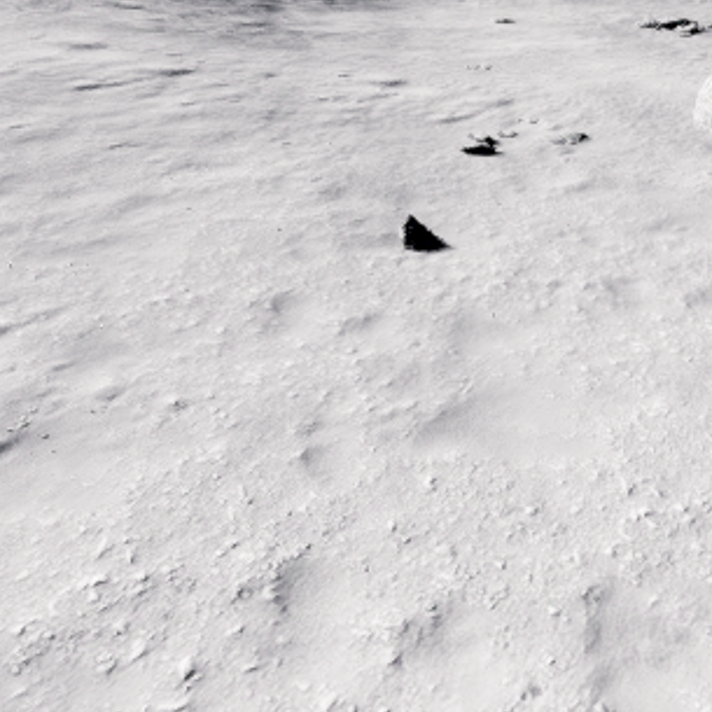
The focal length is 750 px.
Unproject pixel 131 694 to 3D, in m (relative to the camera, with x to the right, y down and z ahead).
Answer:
(-1.37, 2.10, 5.10)

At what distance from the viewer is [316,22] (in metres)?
26.2

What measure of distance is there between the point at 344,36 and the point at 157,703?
78.5 feet

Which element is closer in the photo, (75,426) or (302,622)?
(302,622)

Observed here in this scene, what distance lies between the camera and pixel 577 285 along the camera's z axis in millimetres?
9331

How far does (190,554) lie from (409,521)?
1693 millimetres

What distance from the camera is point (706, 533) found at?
5.69m

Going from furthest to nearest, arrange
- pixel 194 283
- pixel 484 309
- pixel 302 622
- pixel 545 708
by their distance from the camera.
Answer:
pixel 194 283, pixel 484 309, pixel 302 622, pixel 545 708

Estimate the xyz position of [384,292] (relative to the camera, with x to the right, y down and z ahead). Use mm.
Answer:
(390, -816, 9314)

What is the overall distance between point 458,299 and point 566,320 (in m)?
1.35

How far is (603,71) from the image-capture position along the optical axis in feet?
70.8

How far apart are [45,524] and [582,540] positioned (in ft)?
13.9

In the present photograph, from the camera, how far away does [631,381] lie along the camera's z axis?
747 cm

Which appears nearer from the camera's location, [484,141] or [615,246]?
[615,246]

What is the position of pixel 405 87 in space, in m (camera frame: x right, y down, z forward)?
(1.35, -7.13, 19.17)

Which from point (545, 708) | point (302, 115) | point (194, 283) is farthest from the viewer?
point (302, 115)

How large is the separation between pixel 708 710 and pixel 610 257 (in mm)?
6604

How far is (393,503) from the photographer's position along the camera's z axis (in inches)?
248

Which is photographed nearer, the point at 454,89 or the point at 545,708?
the point at 545,708

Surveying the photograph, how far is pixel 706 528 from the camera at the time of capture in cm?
573

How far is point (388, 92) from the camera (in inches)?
729

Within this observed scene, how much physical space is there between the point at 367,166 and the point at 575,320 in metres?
6.09

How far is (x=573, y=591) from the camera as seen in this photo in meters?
5.37
